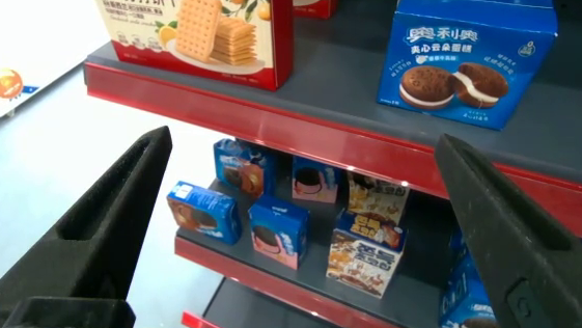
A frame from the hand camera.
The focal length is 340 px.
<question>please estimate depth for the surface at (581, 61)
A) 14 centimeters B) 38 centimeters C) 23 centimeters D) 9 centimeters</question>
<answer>B</answer>
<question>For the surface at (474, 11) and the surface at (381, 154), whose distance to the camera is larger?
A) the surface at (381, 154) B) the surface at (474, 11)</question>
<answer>A</answer>
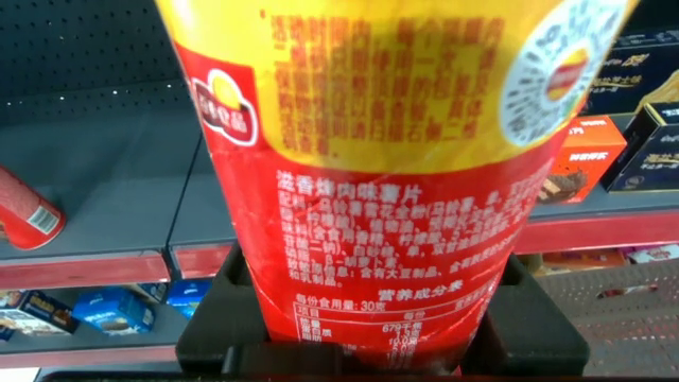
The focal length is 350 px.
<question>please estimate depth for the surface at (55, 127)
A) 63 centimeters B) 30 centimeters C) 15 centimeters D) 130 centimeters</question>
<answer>A</answer>
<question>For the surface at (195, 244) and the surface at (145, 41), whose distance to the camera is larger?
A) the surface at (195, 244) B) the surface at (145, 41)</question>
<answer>B</answer>
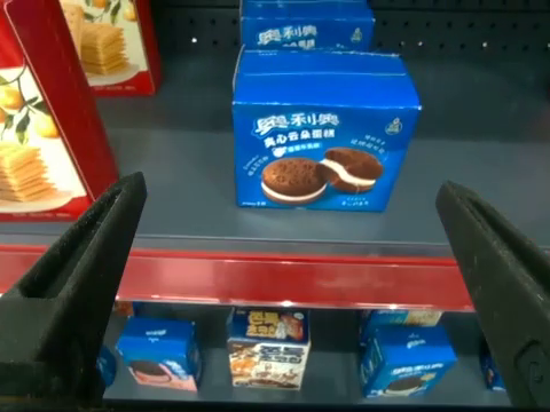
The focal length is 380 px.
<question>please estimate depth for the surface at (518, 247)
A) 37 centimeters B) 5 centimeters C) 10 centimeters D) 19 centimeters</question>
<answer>C</answer>
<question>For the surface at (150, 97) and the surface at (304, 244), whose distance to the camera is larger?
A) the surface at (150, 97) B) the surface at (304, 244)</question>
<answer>A</answer>
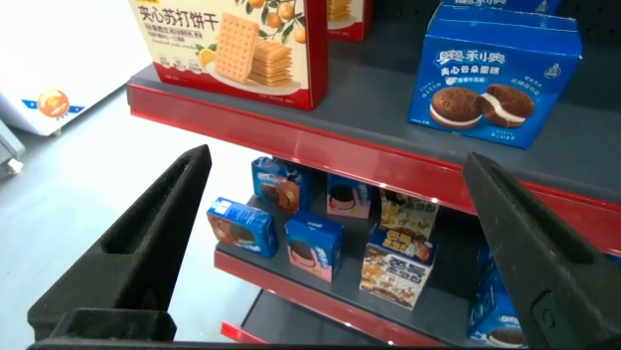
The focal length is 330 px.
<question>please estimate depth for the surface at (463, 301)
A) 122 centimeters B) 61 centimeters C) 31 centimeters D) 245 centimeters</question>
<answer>B</answer>
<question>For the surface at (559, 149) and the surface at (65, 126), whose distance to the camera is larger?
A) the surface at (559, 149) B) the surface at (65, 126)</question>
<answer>B</answer>
